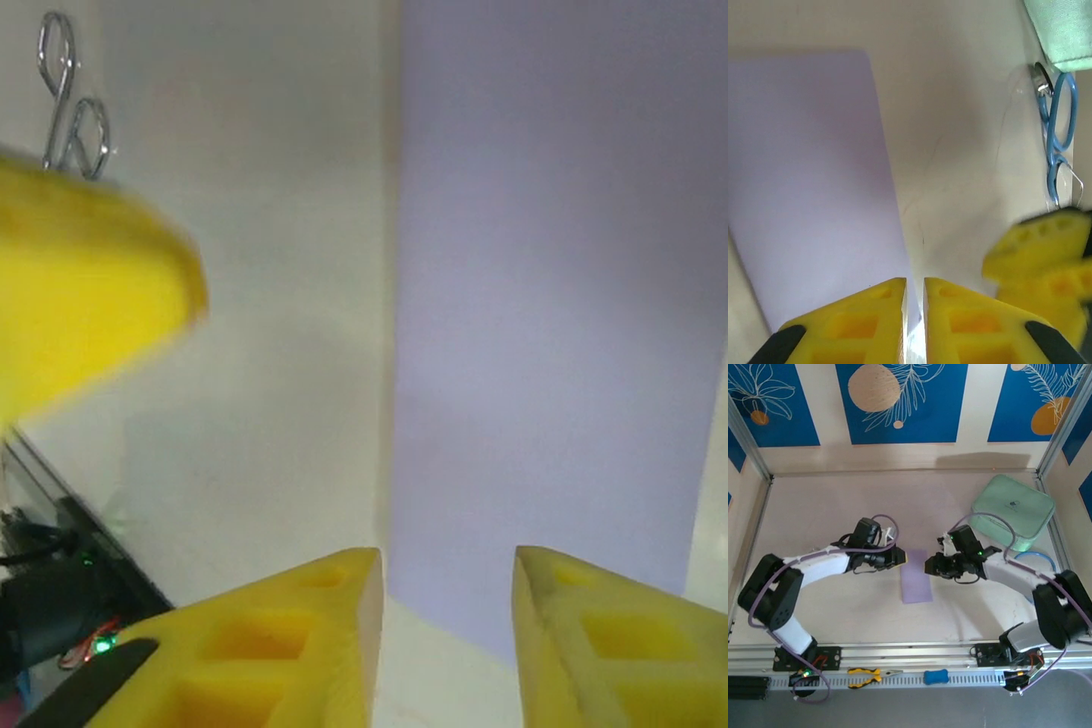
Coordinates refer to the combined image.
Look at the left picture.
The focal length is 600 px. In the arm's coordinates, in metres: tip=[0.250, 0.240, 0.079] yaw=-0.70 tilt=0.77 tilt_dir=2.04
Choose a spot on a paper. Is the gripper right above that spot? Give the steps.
Paper: at (580, 305)
Going straight down, the gripper lands at: (637, 464)
Gap right in the image ~ -0.017 m
Gap up in the image ~ 0.038 m
Image right, in the arm's axes = (cos(yaw), sin(yaw)) = (cos(-0.70), sin(-0.70)) = (0.765, -0.644)
Image up, in the arm's axes = (-sin(yaw), cos(yaw)) = (0.644, 0.765)
Move = gap right * image right + gap up * image up = -0.017 * (0.765, -0.644) + 0.038 * (0.644, 0.765) = (0.011, 0.040) m
Target = tip + move = (0.250, 0.240) + (0.011, 0.040) = (0.261, 0.280) m
Length of the move = sqrt(0.011**2 + 0.040**2) = 0.041 m
Lined up (within 0.02 m)? 0.041 >= 0.02, so no
